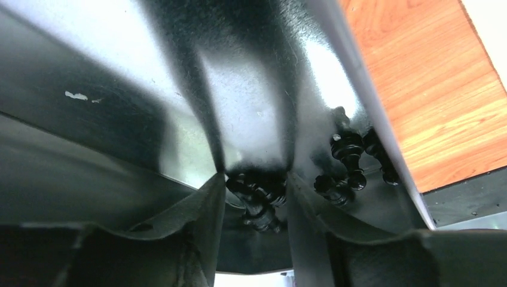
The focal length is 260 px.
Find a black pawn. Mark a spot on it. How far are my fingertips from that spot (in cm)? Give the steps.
Where the fingertips would meet: at (255, 176), depth ~ 14.9 cm
Black pawn: at (347, 149), depth ~ 11.8 cm
Forward = object depth - fingertip depth = 11.8 - 14.9 = -3.1 cm
Right of the fingertips ~ 4.2 cm
Down from the fingertips ~ -1.6 cm
Straight-line distance = sqrt(forward**2 + right**2 + down**2) = sqrt((-3.1)**2 + 4.2**2 + (-1.6)**2) = 5.5 cm
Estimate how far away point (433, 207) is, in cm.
23.7
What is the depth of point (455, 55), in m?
0.090
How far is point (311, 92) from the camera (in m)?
0.095
